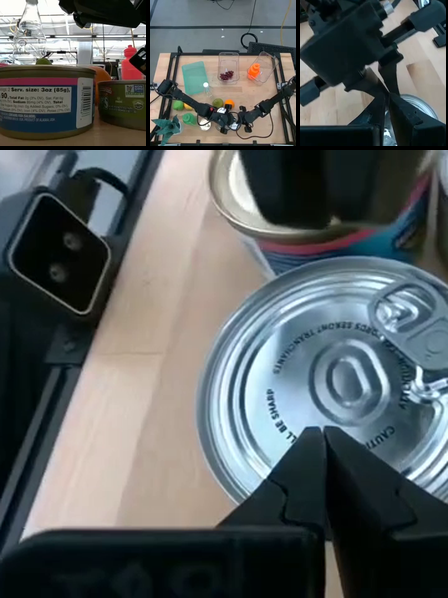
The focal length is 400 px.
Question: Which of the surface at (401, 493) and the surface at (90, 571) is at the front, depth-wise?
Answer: the surface at (90, 571)

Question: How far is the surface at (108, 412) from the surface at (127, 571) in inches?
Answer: 9.1 inches

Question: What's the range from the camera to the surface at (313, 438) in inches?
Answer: 3.7 inches

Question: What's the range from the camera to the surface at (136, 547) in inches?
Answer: 1.4 inches

